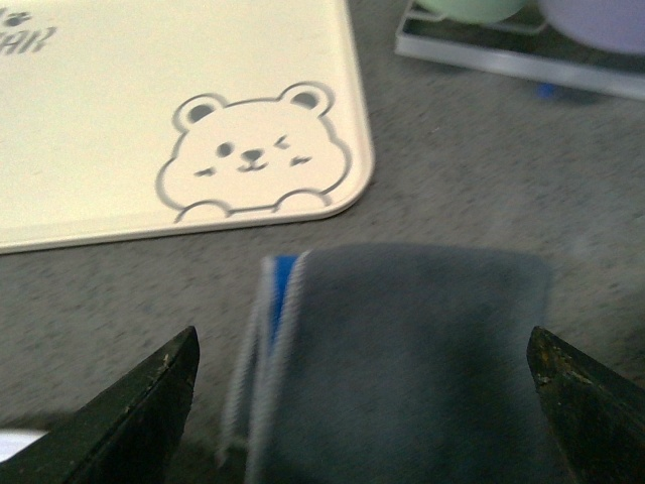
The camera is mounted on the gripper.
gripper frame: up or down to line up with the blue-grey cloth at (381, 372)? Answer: down
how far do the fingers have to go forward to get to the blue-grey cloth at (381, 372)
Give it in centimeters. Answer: 4.4
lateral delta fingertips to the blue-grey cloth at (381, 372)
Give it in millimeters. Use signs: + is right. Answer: 16
